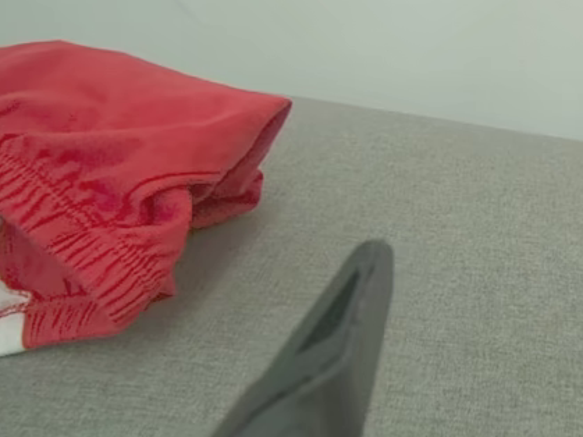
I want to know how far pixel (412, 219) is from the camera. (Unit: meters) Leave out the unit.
0.336

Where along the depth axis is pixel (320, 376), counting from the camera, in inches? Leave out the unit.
3.3

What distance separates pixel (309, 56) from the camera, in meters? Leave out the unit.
0.647

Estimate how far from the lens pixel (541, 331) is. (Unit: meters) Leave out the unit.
0.258

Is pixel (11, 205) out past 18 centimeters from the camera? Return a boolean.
true

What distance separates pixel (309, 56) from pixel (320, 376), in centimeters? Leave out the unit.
58.9

